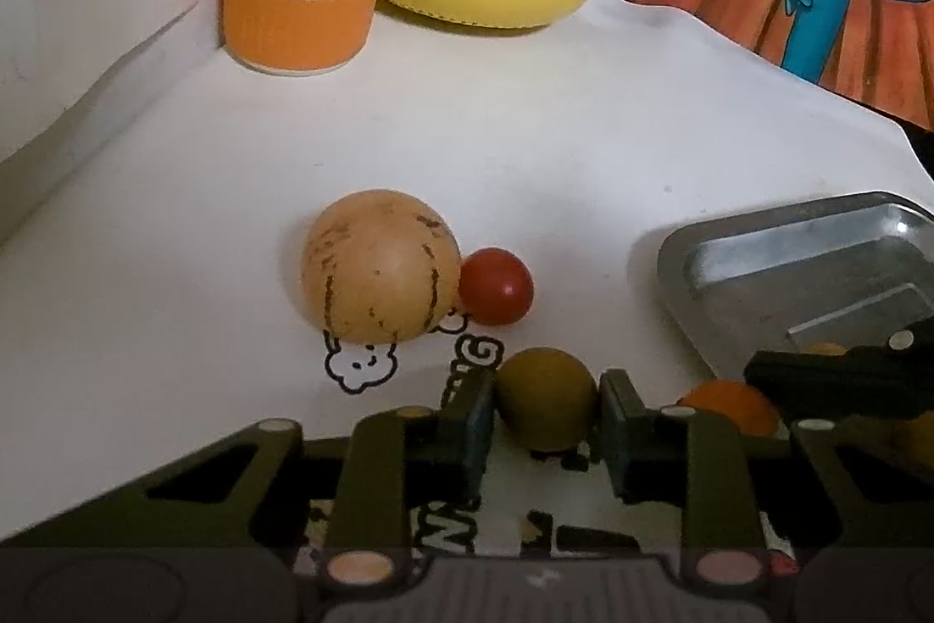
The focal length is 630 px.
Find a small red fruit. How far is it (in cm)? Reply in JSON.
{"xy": [497, 286], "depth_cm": 19.0}
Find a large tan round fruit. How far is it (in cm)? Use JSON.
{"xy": [379, 269], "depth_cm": 16.2}
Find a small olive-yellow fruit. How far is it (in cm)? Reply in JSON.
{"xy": [546, 384], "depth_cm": 15.3}
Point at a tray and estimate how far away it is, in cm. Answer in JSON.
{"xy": [811, 269], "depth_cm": 27.3}
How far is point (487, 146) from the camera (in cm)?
28.1
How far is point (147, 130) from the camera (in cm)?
21.9
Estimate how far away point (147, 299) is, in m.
0.164
